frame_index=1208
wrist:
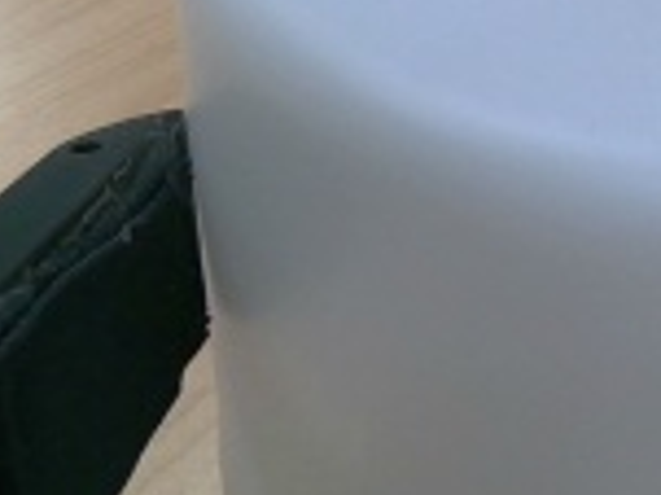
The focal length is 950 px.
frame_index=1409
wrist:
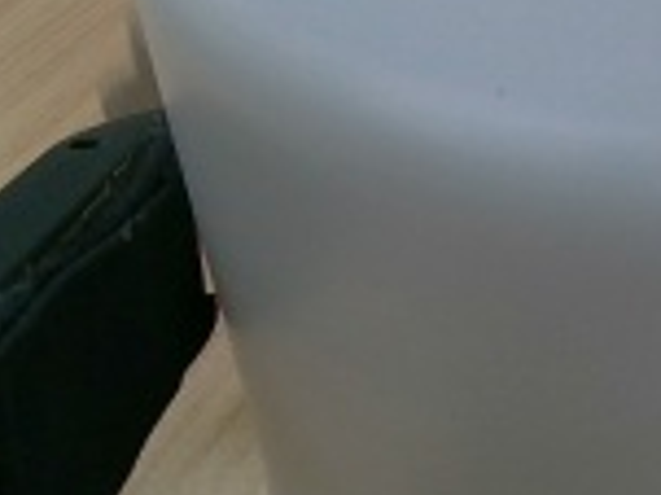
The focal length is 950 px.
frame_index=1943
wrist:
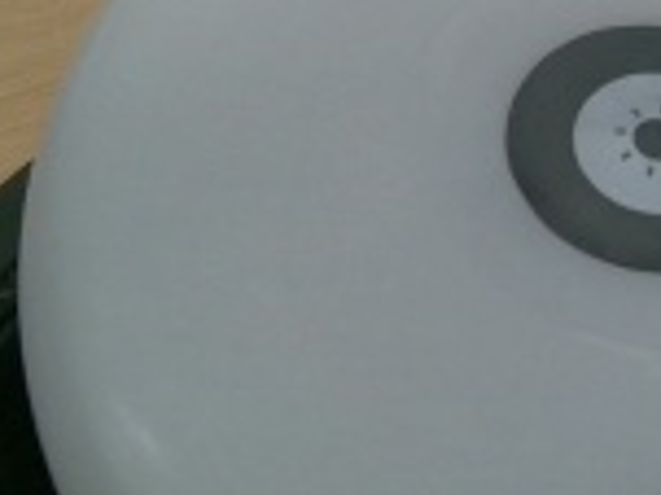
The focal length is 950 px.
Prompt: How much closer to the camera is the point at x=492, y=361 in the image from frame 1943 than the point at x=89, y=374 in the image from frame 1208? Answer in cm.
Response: 2.4 cm

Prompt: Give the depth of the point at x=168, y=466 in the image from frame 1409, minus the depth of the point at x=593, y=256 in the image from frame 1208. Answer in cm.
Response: 11.7 cm

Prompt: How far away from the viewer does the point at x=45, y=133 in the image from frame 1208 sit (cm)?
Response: Approximately 23.0 cm

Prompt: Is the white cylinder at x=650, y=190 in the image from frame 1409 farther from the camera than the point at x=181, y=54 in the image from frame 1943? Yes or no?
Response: No

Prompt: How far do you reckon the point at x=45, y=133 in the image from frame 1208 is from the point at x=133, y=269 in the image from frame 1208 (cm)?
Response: Approximately 15.3 cm

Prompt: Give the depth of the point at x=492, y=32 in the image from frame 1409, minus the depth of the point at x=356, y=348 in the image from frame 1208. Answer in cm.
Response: -2.1 cm

